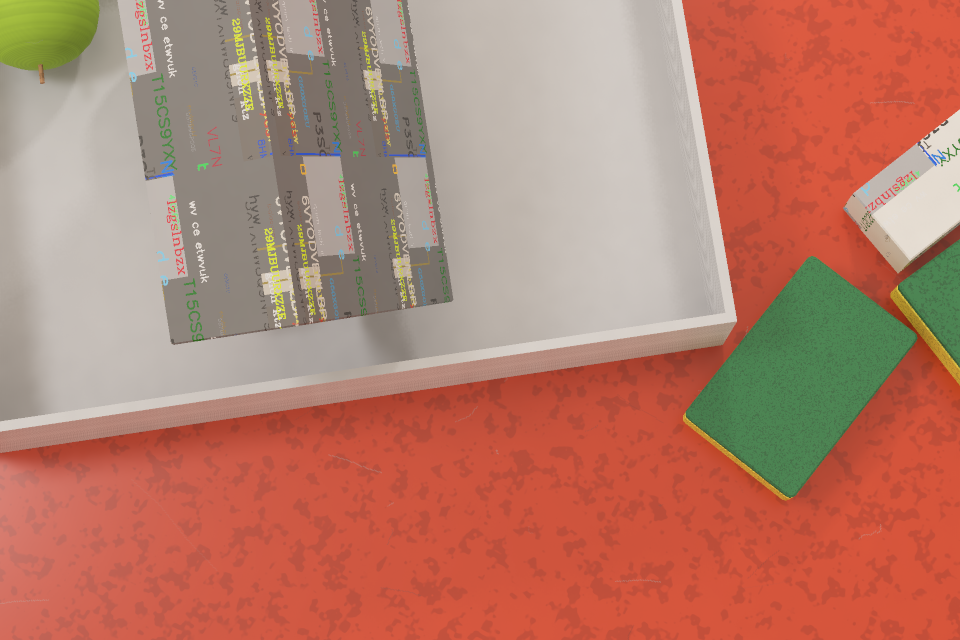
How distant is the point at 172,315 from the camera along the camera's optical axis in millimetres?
834

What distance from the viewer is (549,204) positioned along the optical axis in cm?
100.4

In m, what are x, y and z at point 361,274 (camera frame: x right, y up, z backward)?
(-0.055, 0.021, -0.867)

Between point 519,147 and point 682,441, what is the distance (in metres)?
0.182

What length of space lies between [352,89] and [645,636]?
32.2 centimetres

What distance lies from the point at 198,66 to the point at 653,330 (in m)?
0.260

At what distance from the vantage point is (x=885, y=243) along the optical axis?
977 millimetres

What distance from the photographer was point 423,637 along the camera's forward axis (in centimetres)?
97.1

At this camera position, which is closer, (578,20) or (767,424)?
(767,424)

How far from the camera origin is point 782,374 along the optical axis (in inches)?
37.89

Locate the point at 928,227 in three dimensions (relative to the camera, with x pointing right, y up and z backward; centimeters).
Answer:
(23.2, 4.8, -96.2)

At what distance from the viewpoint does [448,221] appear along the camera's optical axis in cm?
100.5

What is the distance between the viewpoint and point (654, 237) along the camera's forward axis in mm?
999

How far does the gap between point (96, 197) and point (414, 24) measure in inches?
7.80

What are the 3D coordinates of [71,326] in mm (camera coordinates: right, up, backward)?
(-220, -4, -1002)

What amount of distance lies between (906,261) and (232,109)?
1.211 ft

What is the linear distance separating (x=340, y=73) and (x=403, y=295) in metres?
0.112

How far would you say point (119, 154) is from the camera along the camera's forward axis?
3.338 feet

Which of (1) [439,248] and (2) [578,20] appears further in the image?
(2) [578,20]

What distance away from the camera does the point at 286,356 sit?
995 mm
